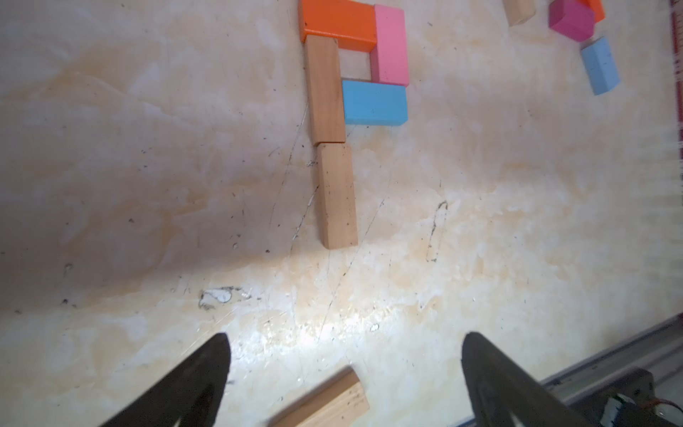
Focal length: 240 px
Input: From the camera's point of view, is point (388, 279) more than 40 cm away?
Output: no
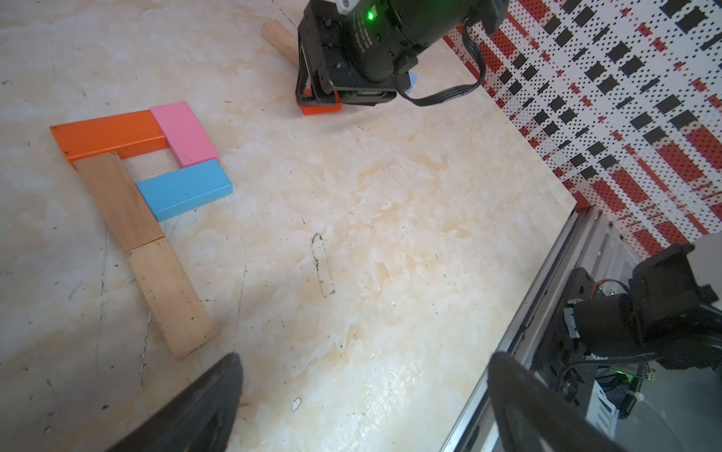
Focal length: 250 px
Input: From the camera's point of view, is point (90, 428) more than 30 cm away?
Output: no
